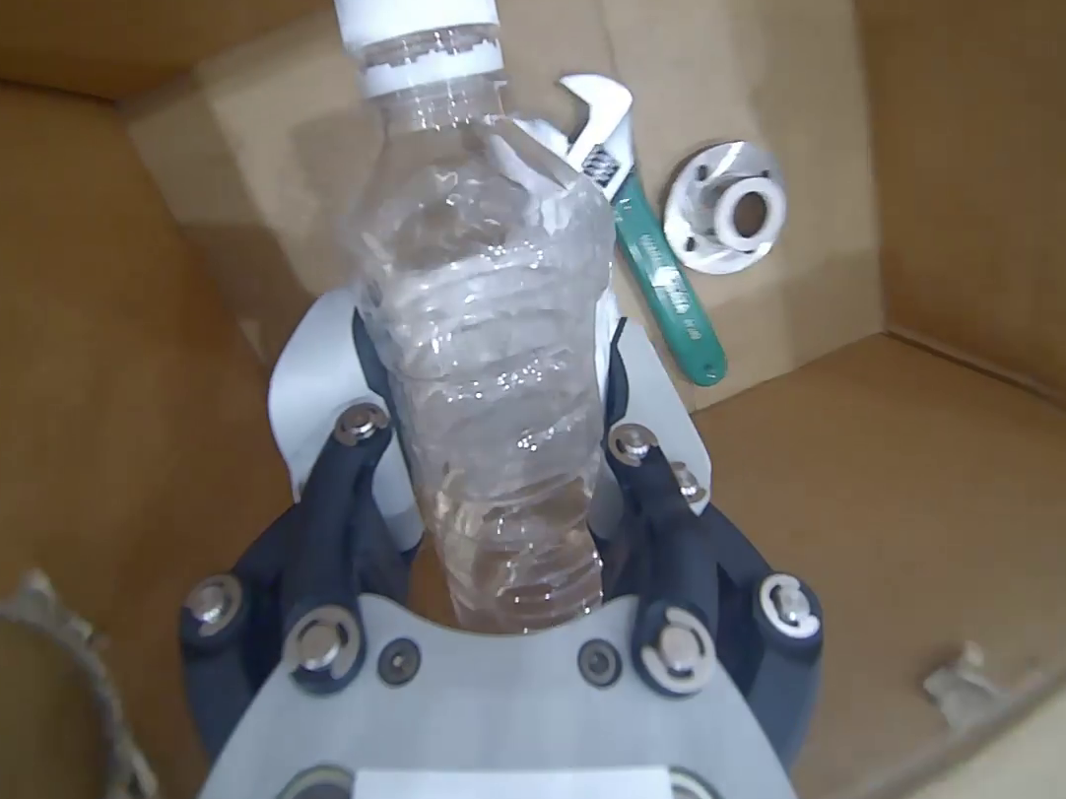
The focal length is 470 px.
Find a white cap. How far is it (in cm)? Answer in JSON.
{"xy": [419, 0], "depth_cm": 8.0}
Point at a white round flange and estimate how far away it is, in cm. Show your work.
Position in the image: (726, 208)
Edge pixels: (663, 231), (783, 186)
Apparent span = √((783 − 663)² + (231 − 186)²) = 128 px
Real span ≈ 5.2 cm
Distance from the camera = focal length × real span / apparent span = 470 × 5.2 / 128 = 19.1 cm
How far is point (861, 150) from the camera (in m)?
0.212
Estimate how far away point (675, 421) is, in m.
0.101
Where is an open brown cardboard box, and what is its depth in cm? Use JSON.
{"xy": [976, 99], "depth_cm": 15.8}
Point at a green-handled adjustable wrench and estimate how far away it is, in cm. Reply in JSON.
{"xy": [659, 270], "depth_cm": 20.7}
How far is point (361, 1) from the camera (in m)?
0.082
